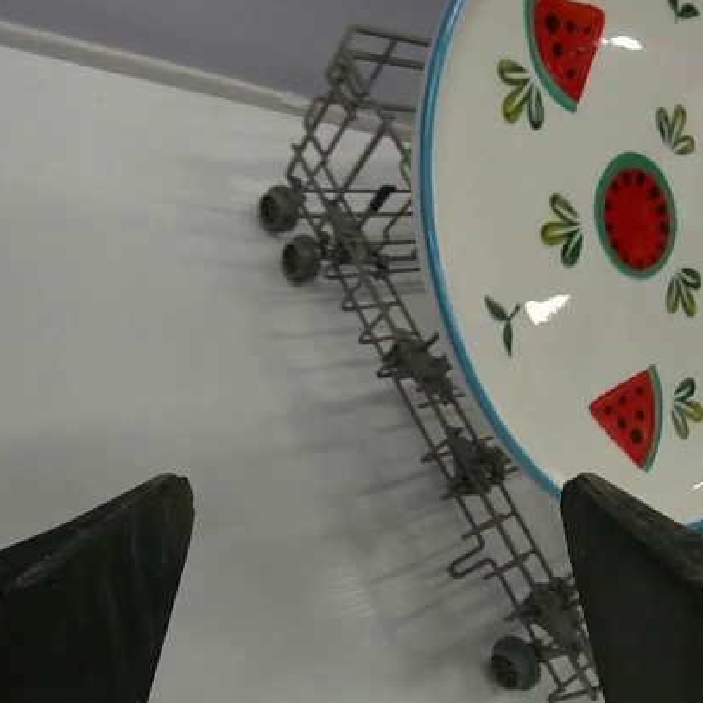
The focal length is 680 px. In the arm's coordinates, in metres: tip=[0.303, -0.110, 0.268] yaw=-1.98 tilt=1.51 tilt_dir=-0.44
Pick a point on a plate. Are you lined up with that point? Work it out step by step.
Plate: at (622, 142)
Spot straight below the gripper: (123, 699)
Gap right in the picture ≈ 0.064 m
Gap up in the picture ≈ 0.121 m
Picture right, in the arm's axes = (cos(yaw), sin(yaw)) = (cos(-1.98), sin(-1.98)) = (-0.398, -0.917)
Picture up, in the arm's axes = (-sin(yaw), cos(yaw)) = (0.917, -0.398)
Move = gap right * picture right + gap up * picture up = 0.064 * (-0.398, -0.917) + 0.121 * (0.917, -0.398) = (0.085, -0.107) m
Target = tip + move = (0.303, -0.110) + (0.085, -0.107) = (0.388, -0.217) m
Distance to move = sqrt(0.085^2 + (-0.107)^2) = 0.137 m
Lined up (within 0.02 m)? 0.137 >= 0.02, so no
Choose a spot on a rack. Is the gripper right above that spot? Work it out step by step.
Rack: at (356, 251)
Spot straight below the gripper: (123, 699)
Gap right in the picture ≈ 0.075 m
Gap up in the picture ≈ 0.283 m
Picture right, in the arm's axes = (cos(yaw), sin(yaw)) = (cos(-1.98), sin(-1.98)) = (-0.398, -0.917)
Picture up, in the arm's axes = (-sin(yaw), cos(yaw)) = (0.917, -0.398)
Move = gap right * picture right + gap up * picture up = 0.075 * (-0.398, -0.917) + 0.283 * (0.917, -0.398) = (0.230, -0.181) m
Target = tip + move = (0.303, -0.110) + (0.230, -0.181) = (0.533, -0.291) m
Distance to move = sqrt(0.230^2 + (-0.181)^2) = 0.293 m
Lined up (within 0.02 m)? 0.293 >= 0.02, so no
